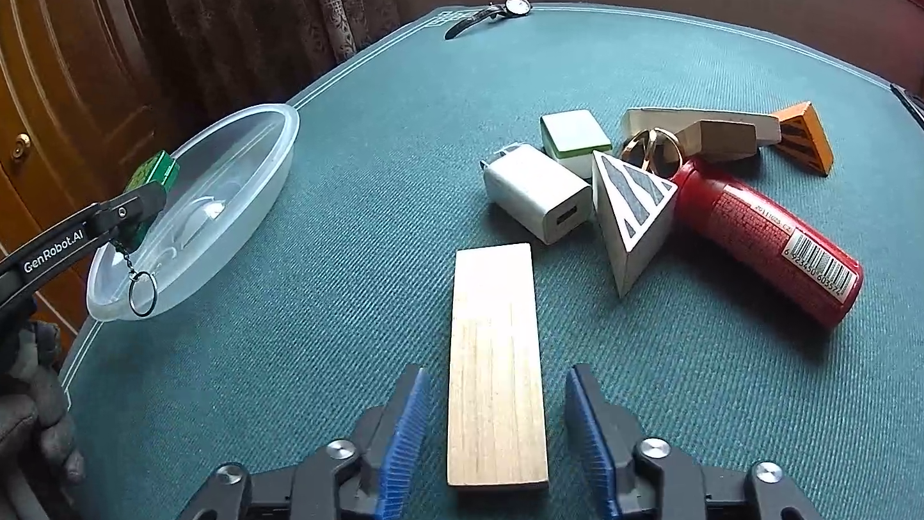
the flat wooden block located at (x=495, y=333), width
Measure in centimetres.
Approximately 3.0 cm.
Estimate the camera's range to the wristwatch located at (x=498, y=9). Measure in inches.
15.9 in.
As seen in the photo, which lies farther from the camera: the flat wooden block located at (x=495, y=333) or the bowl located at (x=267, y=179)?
The bowl.
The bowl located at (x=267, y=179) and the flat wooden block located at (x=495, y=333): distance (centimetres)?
Roughly 16.6 cm in a straight line.
